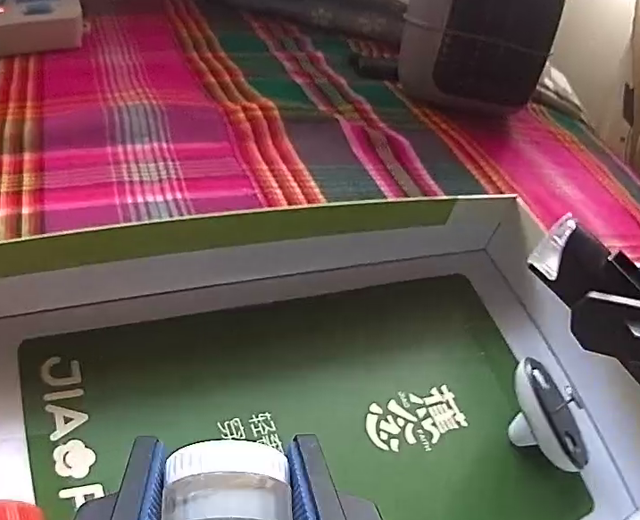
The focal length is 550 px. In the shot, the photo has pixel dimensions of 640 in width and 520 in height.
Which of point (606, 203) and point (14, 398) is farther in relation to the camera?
point (606, 203)

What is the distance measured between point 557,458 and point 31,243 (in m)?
0.185

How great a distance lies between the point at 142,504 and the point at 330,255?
141 millimetres

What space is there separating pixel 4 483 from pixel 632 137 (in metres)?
0.630

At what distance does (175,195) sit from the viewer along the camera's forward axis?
0.238 metres

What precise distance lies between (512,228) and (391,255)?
2.47 inches

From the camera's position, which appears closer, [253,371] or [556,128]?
[253,371]

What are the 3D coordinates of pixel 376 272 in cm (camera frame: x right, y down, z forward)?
(2.4, 0.5, 22.9)

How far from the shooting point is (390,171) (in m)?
0.301

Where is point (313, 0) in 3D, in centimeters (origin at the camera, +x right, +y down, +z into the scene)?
(0.2, -22.4, 44.1)

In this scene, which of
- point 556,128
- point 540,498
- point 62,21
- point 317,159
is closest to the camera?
point 540,498

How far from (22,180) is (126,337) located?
0.103 m

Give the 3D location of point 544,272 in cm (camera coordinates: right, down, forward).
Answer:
(7.7, 0.3, 17.6)

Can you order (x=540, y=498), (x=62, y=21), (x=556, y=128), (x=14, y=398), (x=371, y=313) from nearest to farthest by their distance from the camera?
(x=14, y=398) → (x=540, y=498) → (x=371, y=313) → (x=62, y=21) → (x=556, y=128)

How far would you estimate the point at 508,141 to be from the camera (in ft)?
1.248

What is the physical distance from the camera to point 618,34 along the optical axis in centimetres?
63.8

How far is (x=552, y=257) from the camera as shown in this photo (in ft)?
0.570

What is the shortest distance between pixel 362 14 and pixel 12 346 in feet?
1.305

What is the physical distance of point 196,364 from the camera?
0.176 m

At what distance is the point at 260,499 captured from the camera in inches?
3.79

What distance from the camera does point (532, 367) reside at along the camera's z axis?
0.621 ft

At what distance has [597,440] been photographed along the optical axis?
0.660 feet

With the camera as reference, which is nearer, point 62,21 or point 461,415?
point 461,415
